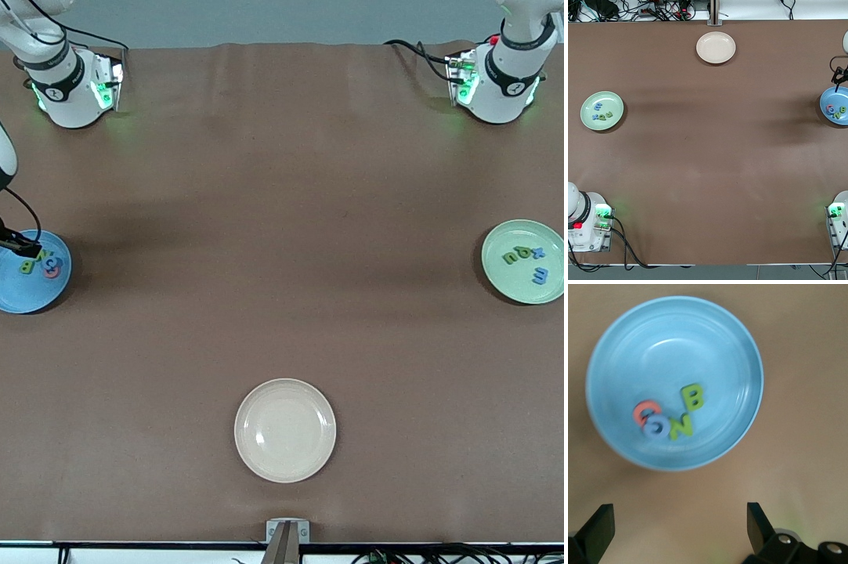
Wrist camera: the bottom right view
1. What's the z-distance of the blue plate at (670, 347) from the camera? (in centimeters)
Somewhere near 25.0 cm.
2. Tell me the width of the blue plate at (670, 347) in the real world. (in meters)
Looks like 0.194 m.
